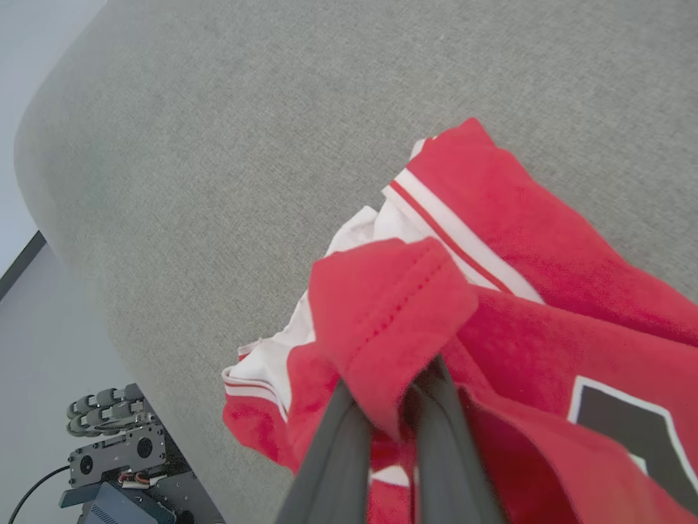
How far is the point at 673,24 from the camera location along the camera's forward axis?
168 millimetres

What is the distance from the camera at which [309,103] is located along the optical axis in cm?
23.7

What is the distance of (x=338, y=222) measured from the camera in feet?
0.68

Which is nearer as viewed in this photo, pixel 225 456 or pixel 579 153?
pixel 579 153

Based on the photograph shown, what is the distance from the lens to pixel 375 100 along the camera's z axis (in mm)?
218

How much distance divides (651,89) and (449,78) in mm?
104

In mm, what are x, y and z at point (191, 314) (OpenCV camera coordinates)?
(-101, 34, 243)

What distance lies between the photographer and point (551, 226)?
0.14m

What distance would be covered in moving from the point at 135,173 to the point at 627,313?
333 mm

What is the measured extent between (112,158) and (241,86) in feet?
0.44

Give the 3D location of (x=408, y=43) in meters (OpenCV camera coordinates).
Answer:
(0.038, -0.139, 0.222)

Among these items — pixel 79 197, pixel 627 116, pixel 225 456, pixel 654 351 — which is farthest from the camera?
pixel 79 197

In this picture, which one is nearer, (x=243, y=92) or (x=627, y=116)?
(x=627, y=116)

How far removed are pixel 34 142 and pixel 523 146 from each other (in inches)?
17.57

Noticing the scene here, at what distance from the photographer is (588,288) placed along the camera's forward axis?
135 mm

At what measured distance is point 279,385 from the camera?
17.1 cm

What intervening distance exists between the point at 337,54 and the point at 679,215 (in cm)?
21.7

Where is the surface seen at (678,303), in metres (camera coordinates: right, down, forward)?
(0.129, 0.016, 0.126)

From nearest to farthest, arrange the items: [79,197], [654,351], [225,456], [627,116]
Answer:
[654,351] → [627,116] → [225,456] → [79,197]

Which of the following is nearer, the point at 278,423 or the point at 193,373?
the point at 278,423

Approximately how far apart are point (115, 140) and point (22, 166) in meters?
0.14

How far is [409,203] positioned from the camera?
0.554ft

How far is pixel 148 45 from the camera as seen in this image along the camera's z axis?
1.061ft
